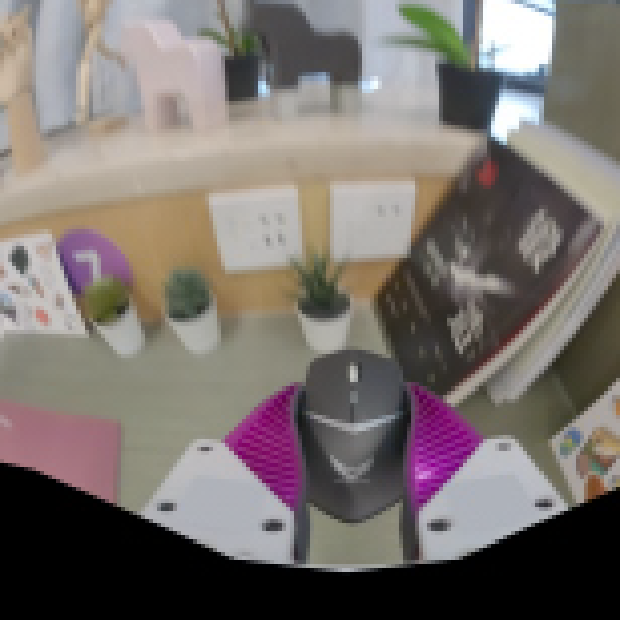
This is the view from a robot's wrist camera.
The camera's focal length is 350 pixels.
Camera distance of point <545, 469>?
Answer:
0.260 m.
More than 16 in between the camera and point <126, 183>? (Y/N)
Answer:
N.
